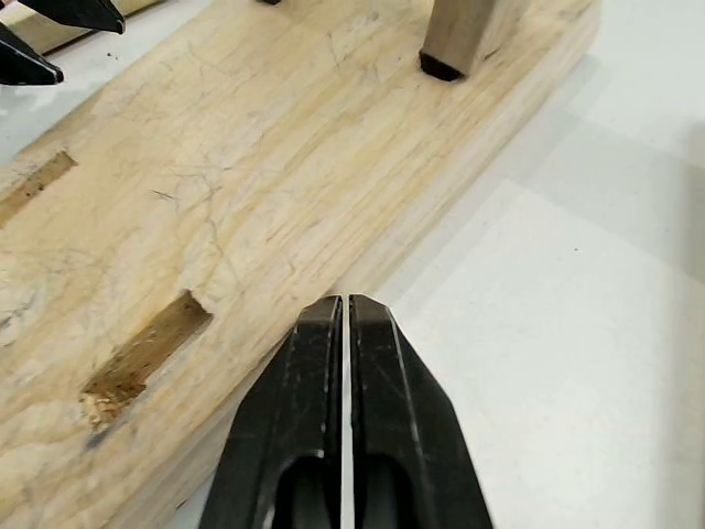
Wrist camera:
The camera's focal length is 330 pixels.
pixel (74, 396) camera distance (mm): 88
camera range to pixel (108, 373) (mm): 91
shallower of pixel (686, 308) and pixel (228, 108): pixel (686, 308)
